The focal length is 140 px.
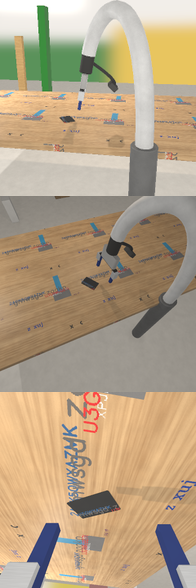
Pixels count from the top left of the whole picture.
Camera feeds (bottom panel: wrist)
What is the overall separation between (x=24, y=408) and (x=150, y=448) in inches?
5.72

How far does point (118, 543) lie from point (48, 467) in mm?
259

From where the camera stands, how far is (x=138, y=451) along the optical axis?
0.543 ft

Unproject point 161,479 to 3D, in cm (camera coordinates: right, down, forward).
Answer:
(9.2, -1.4, 19.1)

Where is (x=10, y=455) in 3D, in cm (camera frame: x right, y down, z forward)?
(-11.8, -4.7, 19.3)

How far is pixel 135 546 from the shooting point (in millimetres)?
353

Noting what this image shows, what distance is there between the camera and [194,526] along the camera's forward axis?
262 millimetres

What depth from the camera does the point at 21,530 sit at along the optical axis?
1.168ft

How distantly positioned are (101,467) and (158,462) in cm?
7.4

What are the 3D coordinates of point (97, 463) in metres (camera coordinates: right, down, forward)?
(0.000, -0.036, 0.185)

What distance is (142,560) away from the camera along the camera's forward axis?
0.42 metres

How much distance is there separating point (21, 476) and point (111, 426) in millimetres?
160

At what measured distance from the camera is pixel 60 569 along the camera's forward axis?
1.921 feet

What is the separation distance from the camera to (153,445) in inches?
6.19

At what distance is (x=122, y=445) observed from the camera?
0.534ft

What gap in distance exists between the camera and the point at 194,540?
0.30 meters
